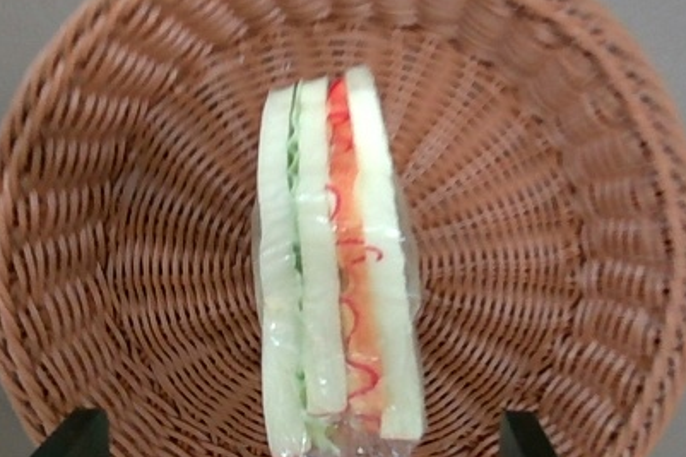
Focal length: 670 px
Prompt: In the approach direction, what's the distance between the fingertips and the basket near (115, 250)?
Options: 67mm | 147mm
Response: 147mm

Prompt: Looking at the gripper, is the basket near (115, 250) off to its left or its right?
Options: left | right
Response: left

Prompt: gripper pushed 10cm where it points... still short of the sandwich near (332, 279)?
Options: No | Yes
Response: No

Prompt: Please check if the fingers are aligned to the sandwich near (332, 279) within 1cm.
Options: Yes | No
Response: No

